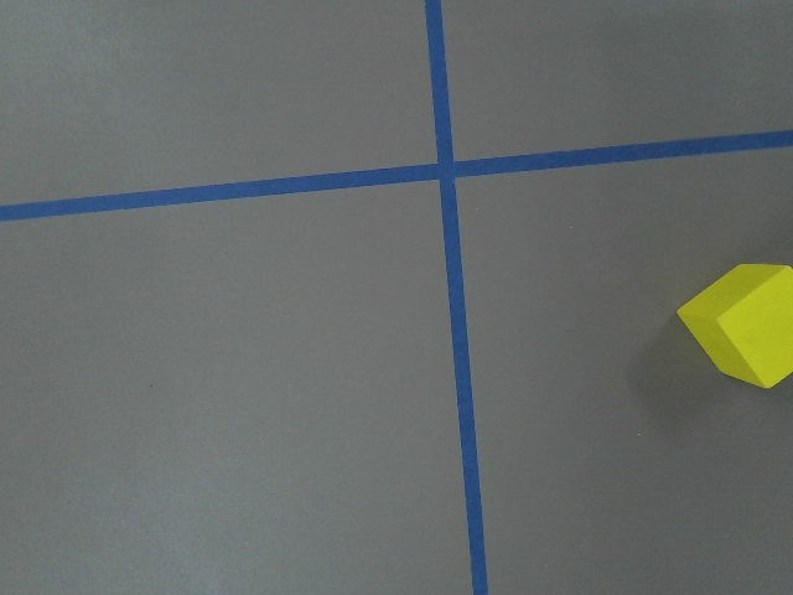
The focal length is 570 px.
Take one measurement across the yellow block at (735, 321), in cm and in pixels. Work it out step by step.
Actual size: about 6.8 cm
Endpoints: (735, 267), (735, 377)
Apparent size = 377 - 267 = 110 px
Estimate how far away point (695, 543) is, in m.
0.377
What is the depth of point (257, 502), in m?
0.389
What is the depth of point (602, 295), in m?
0.367
